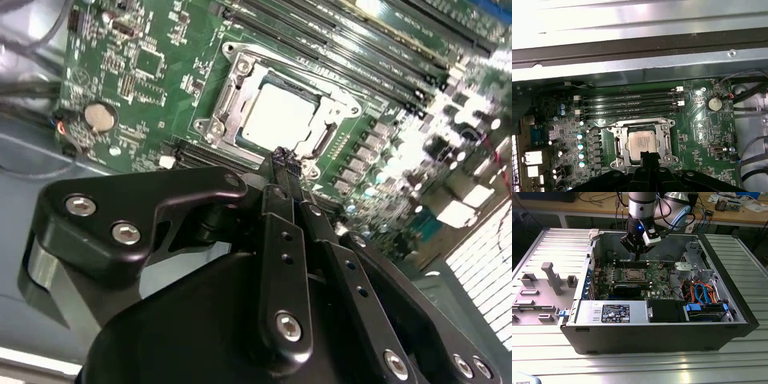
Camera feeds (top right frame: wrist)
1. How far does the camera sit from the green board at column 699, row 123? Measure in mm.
That's 240 mm.
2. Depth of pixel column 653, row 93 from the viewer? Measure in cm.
Its depth is about 23.9 cm.
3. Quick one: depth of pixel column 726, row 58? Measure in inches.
I'd estimate 3.7 in.
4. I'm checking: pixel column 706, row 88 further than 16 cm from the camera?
Yes.
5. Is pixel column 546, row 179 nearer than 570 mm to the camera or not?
Yes.
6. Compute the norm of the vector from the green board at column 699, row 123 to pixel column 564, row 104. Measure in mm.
About 206 mm, straight-line.
